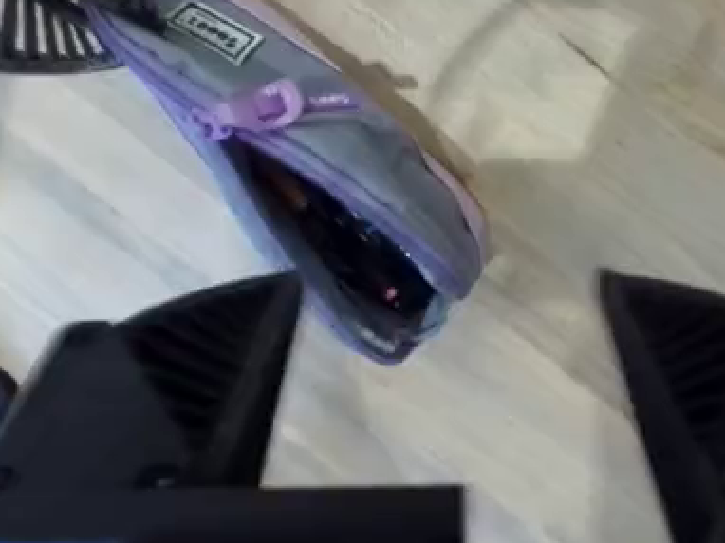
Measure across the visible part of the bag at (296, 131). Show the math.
Actual size: about 7.4 cm
Edges: (228, 200), (348, 80)
Size in pixels = sqrt((348 - 228)^2 + (200 - 80)^2) = 170 px
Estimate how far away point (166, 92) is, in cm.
27.8
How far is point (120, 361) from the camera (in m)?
0.14
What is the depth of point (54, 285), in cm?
42.7
